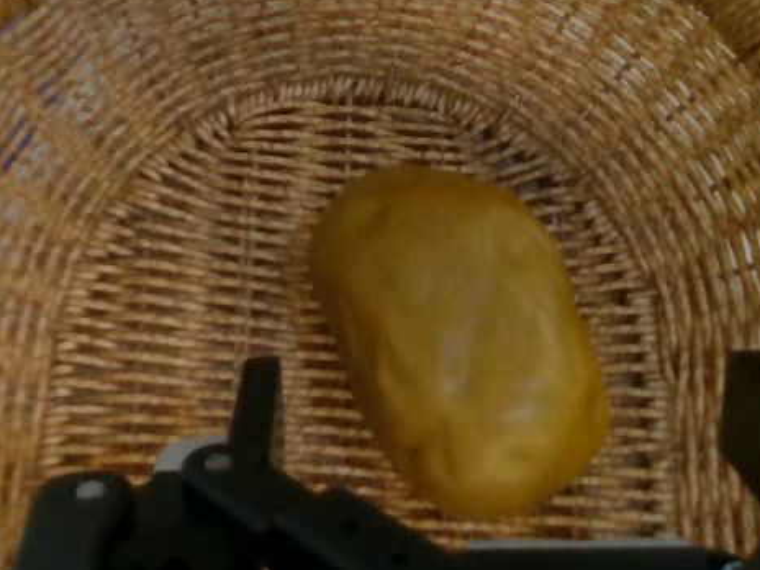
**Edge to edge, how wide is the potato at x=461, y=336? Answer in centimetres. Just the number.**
5.8

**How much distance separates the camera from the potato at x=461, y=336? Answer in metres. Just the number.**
0.229

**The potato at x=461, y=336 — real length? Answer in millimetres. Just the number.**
92

